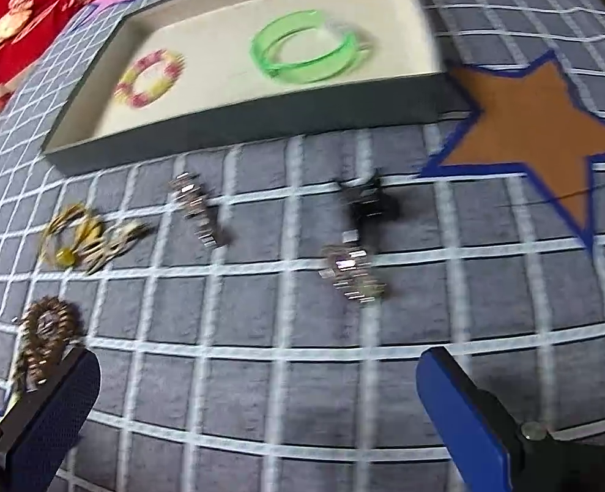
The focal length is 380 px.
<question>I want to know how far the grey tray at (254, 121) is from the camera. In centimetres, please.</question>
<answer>20.8 centimetres</answer>
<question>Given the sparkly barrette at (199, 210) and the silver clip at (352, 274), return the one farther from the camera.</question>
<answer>the sparkly barrette</answer>
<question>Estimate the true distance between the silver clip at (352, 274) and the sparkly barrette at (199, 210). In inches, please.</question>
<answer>3.7 inches</answer>
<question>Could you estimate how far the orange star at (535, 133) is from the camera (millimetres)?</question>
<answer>180 millimetres</answer>
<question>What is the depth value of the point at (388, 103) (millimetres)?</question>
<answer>189 millimetres</answer>
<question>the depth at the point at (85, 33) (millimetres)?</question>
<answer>449 millimetres</answer>
